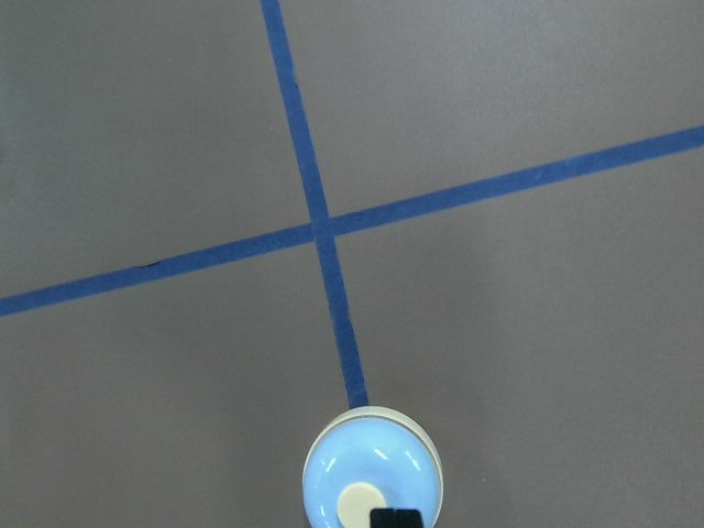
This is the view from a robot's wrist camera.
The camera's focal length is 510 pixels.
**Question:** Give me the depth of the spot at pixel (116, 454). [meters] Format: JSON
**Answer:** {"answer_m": 0.268}

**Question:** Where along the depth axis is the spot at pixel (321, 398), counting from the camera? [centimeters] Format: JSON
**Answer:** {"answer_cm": 25.6}

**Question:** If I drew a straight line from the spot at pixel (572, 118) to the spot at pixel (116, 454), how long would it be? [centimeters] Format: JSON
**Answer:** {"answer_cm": 29.1}

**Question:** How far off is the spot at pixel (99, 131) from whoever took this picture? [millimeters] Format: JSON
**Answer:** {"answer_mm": 286}

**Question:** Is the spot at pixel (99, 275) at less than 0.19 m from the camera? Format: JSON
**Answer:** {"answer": false}

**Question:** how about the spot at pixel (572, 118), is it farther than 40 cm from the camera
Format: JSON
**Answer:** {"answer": false}

